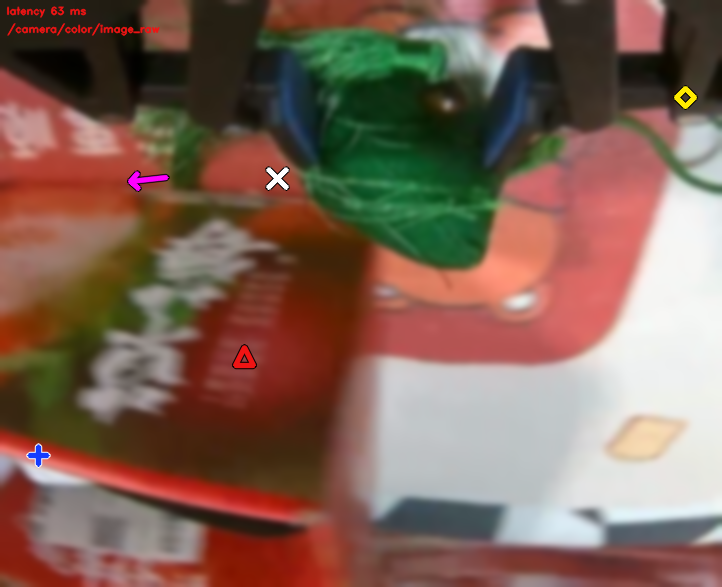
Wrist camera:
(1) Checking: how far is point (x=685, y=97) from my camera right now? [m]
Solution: 0.08 m
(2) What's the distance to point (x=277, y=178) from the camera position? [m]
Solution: 0.22 m
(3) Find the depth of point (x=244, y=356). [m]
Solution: 0.16 m
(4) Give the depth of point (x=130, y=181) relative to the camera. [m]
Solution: 0.23 m
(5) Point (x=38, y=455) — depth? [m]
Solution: 0.14 m
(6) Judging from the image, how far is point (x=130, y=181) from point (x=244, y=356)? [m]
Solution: 0.11 m
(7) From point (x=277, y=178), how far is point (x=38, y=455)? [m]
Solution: 0.13 m
